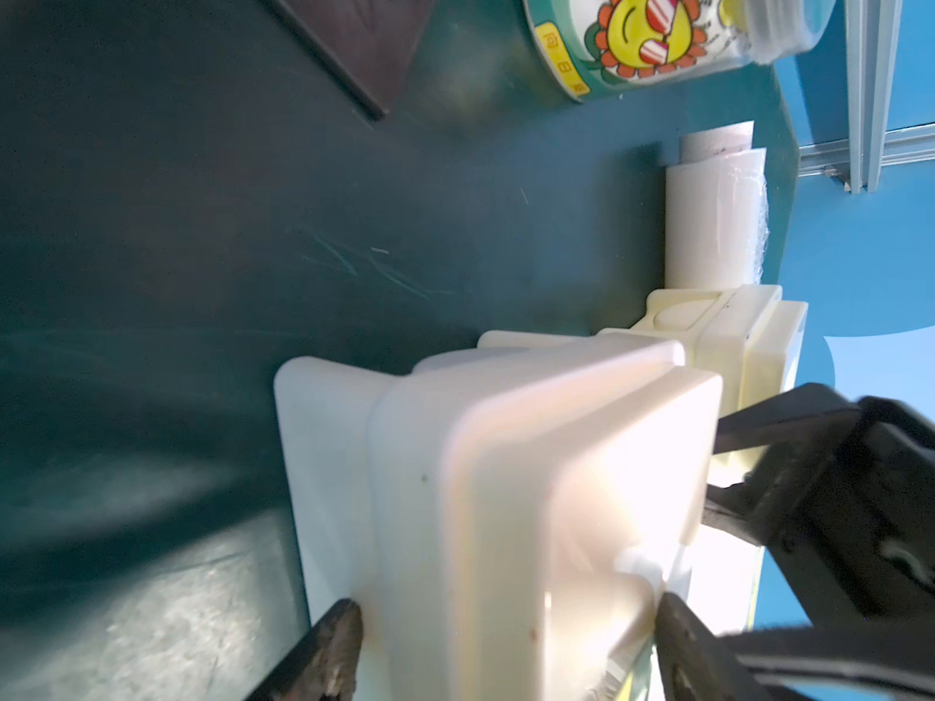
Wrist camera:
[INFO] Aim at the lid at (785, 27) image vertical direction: up
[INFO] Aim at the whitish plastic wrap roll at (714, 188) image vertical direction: up
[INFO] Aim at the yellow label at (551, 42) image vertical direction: up
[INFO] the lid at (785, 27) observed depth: 111 mm
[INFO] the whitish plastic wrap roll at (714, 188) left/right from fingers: right 114 mm
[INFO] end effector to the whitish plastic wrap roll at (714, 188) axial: 174 mm
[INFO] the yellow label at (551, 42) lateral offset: right 16 mm
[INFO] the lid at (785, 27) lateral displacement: right 78 mm
